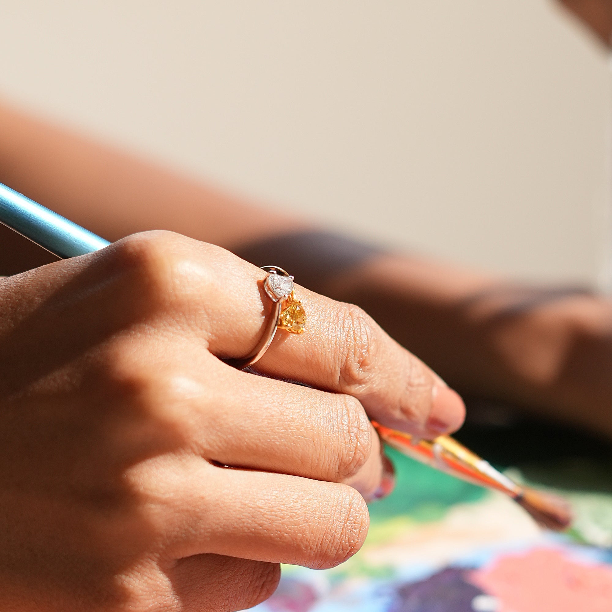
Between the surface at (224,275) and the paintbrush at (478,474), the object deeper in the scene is the paintbrush at (478,474).
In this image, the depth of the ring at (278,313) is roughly 15.4 cm.
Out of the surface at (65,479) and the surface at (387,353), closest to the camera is the surface at (65,479).
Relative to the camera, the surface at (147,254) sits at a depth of 14.7 cm.
